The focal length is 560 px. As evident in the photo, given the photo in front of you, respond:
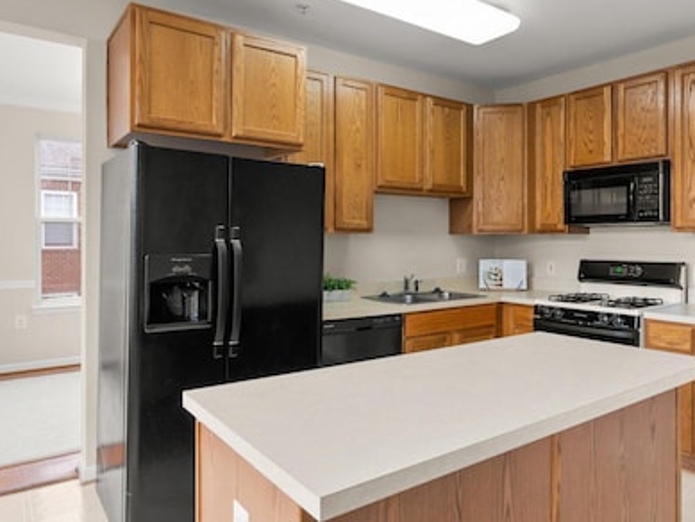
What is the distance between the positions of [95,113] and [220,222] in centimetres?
113

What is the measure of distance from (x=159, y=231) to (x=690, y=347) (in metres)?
2.77

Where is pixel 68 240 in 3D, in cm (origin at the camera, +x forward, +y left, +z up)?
(602, 281, 22)

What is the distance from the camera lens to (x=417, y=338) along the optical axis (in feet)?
11.7

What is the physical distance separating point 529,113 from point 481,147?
1.45ft

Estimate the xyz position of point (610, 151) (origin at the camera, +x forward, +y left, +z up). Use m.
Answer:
(3.59, -1.78, 0.74)

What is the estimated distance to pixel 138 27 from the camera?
8.91ft

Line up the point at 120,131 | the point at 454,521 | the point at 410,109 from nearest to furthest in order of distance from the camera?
the point at 454,521 → the point at 120,131 → the point at 410,109

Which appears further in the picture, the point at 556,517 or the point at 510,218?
the point at 510,218

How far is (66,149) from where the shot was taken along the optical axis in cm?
594

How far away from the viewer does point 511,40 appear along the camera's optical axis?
362cm

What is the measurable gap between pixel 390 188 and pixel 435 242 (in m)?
0.81

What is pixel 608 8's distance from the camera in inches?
119

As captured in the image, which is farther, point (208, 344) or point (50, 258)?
point (50, 258)

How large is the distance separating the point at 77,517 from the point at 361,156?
8.34 feet

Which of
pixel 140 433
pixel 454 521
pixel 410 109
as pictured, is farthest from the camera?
pixel 410 109

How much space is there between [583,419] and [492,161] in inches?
127

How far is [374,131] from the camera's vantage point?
12.6 feet

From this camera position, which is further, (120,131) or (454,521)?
(120,131)

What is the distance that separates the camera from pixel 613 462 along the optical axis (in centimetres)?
157

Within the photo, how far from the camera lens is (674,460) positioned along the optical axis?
70.5 inches

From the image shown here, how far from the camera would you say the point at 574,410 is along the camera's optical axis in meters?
1.29

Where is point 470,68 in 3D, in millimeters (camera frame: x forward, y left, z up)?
(4283, -980, 1516)
